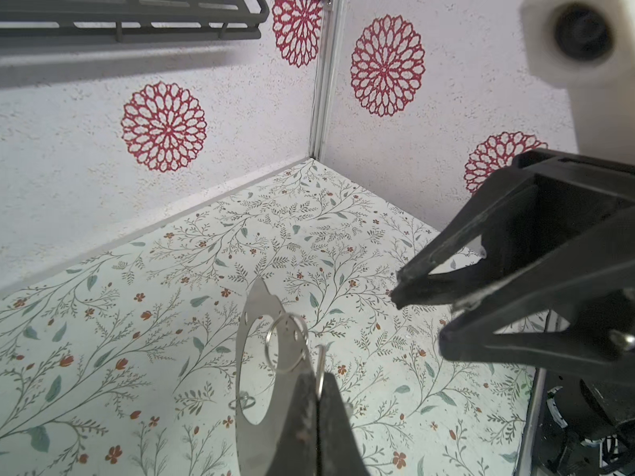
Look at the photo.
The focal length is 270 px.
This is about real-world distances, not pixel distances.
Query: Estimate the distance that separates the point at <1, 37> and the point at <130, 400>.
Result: About 42.0 cm.
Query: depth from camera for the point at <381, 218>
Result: About 69.6 cm.
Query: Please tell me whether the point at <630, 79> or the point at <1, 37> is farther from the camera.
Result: The point at <1, 37>.
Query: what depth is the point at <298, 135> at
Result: About 84.2 cm.
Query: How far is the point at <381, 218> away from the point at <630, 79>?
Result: About 61.3 cm.
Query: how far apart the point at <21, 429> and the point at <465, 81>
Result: About 90.4 cm.
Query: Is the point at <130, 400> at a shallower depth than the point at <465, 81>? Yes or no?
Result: Yes.
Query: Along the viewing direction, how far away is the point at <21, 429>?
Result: About 31.9 cm.
